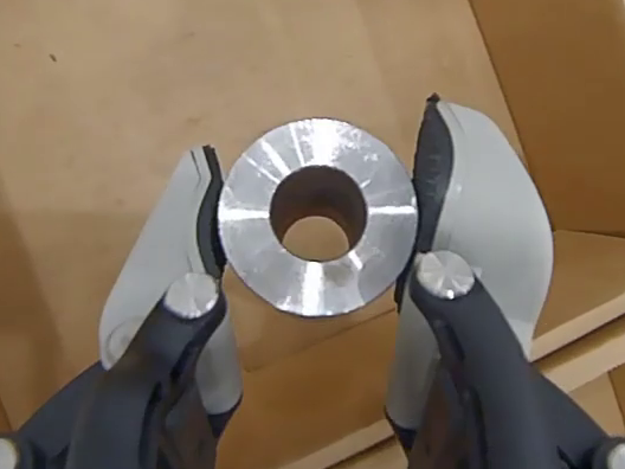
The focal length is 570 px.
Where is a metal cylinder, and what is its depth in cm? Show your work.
Location: (317, 166)
Endpoints: (248, 147), (388, 287)
Size in the image = sqrt((388 - 248)**2 + (287 - 147)**2) = 198 px
Real size ~ 3.8 cm
Depth = focal length * real size / size in the image = 570 * 3.8 / 198 = 10.9 cm
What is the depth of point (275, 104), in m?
0.202
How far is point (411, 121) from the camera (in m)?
0.212
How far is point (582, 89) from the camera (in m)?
0.184
